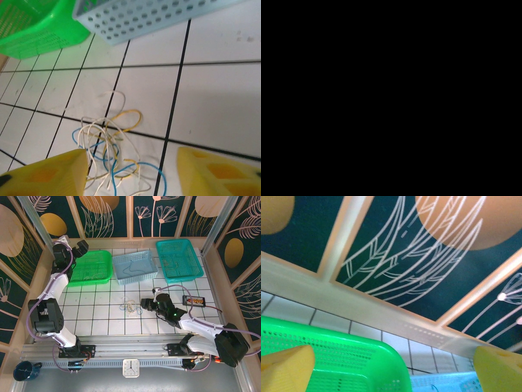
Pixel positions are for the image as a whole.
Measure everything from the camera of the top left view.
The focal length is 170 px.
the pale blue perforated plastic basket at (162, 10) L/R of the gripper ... Right.
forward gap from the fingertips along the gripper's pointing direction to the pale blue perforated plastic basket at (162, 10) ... 191 mm.
